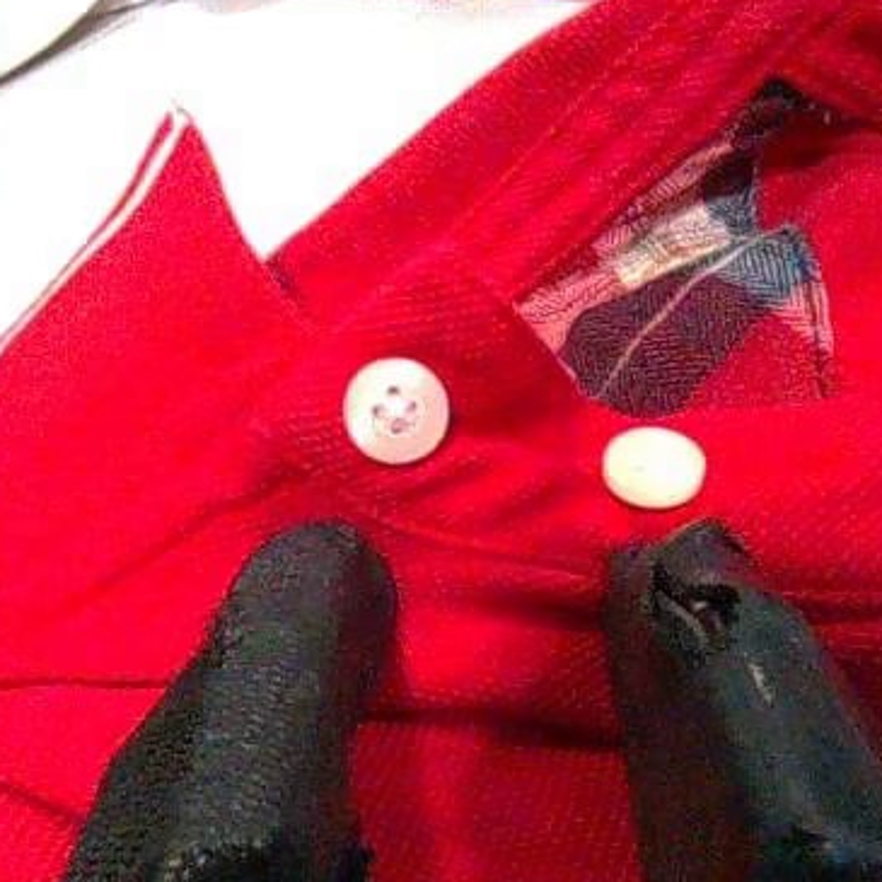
If one arm comes in from the left edge of the photo and another from the right, which arm is farther from the red cotton shirt seen at (817,206), right or left?
Answer:
left
If a hand at the photo's centre reaches for the red cotton shirt seen at (817,206), does it go right or left?
Answer:
right
